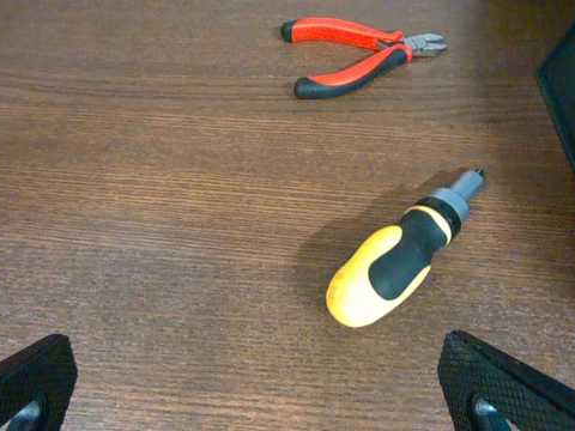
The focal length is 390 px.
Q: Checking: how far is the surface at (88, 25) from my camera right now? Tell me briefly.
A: The estimated depth of the surface at (88, 25) from the camera is 28.3cm.
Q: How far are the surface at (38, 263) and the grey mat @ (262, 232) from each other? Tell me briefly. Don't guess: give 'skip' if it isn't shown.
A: skip
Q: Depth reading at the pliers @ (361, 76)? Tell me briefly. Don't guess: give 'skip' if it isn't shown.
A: The camera is separated from the pliers @ (361, 76) by 24.7cm.
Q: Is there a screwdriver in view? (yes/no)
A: Yes
